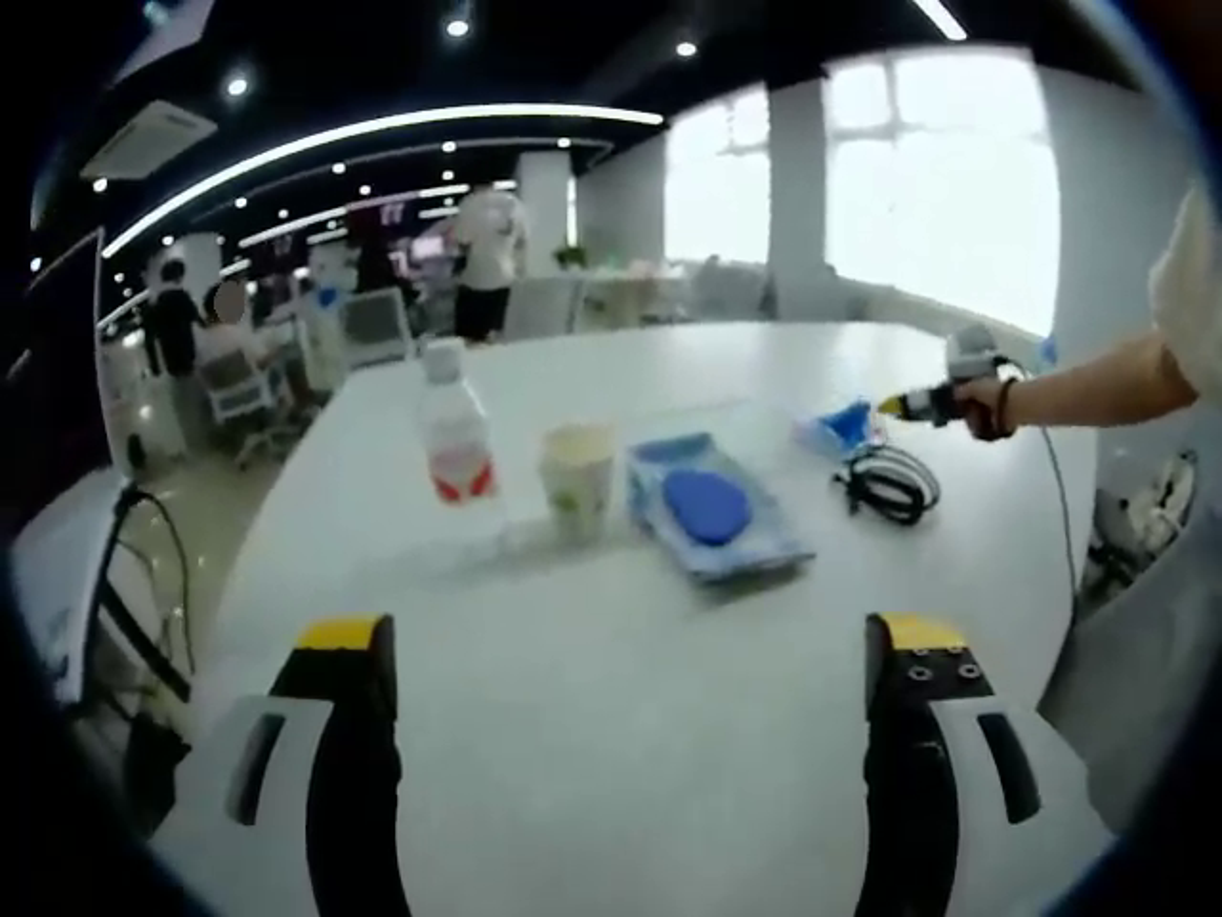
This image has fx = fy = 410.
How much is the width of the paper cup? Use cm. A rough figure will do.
5 centimeters.
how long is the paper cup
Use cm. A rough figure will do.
10 centimeters.
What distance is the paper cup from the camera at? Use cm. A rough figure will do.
34 centimeters.
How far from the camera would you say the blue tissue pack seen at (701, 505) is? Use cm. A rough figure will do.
36 centimeters.
